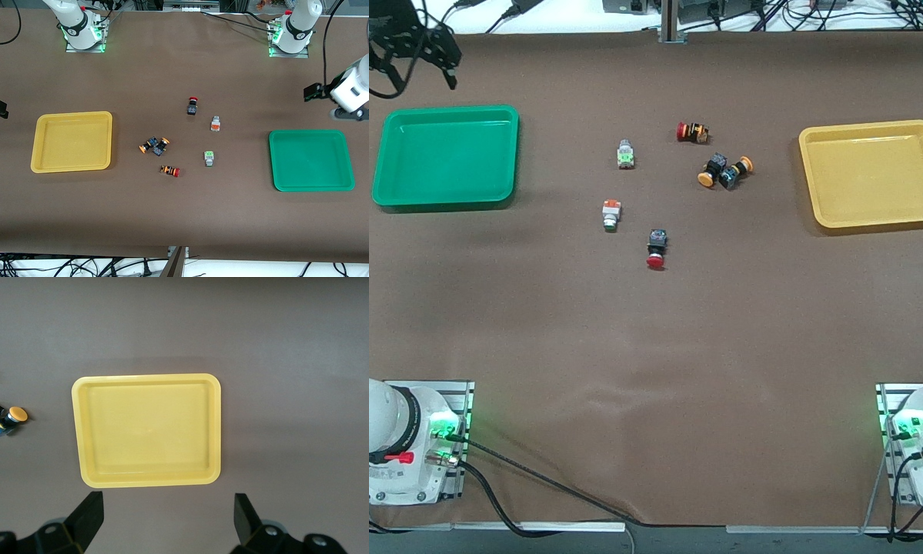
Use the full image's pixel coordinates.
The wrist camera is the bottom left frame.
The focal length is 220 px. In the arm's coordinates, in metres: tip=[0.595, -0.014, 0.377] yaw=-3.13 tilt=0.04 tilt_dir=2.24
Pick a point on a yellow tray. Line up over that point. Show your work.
Yellow tray: at (150, 430)
Spot straight below the gripper: (176, 418)
Error right in the picture ≈ -0.064 m
Error up in the picture ≈ -0.027 m
Picture right, in the arm's axes = (cos(yaw), sin(yaw)) = (cos(-3.13), sin(-3.13)) = (-1.000, -0.012)
Picture up, in the arm's axes = (-sin(yaw), cos(yaw)) = (0.012, -1.000)
Move = error right · picture right + error up · picture up = -0.064 · (-1.000, -0.012) + (-0.027) · (0.012, -1.000) = (0.064, 0.028) m
Goal = tip + move = (0.595, -0.014) + (0.064, 0.028) = (0.659, 0.014) m
Length of the move = √(0.064² + 0.028²) = 0.070 m
Lined up before moving (within 0.02 m)? 0.070 ≥ 0.02, so no
